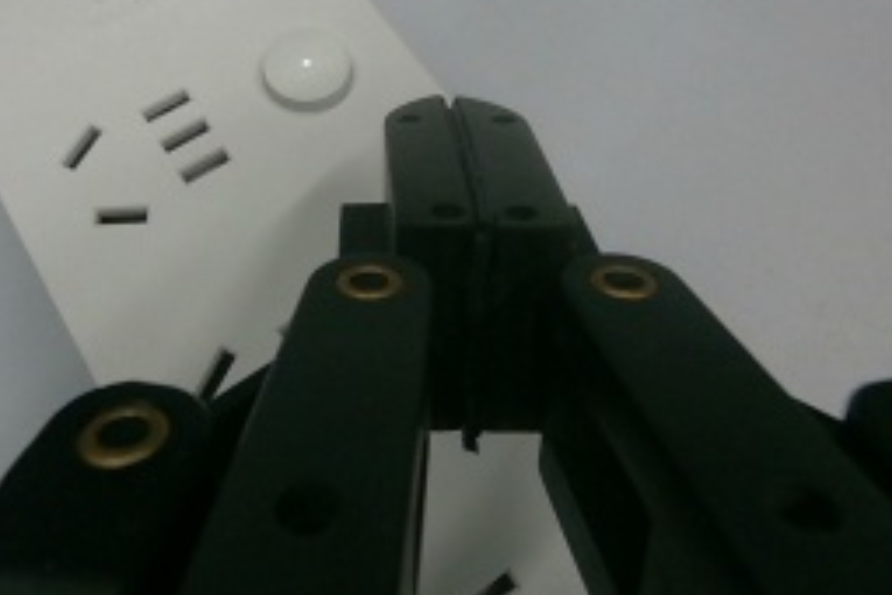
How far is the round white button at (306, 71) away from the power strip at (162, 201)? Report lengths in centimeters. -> 3.1 cm
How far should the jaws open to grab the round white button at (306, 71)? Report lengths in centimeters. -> 1.4 cm
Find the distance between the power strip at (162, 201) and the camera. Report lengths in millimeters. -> 115 mm
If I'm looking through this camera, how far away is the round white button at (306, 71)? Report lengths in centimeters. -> 12.4 cm
